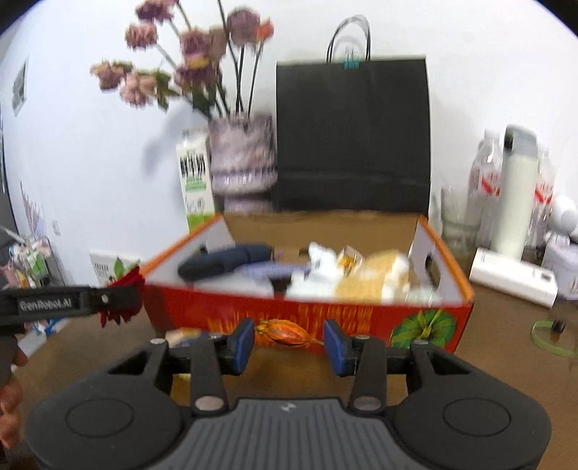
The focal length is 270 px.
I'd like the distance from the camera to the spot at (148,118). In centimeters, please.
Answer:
60.2 centimeters from the camera.
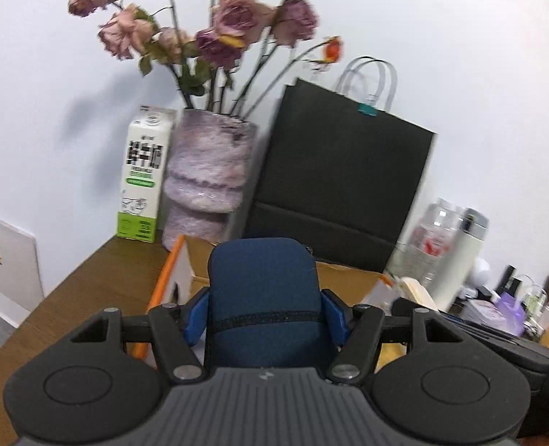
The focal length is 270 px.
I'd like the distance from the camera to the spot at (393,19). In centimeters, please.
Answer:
40.2 centimeters from the camera.
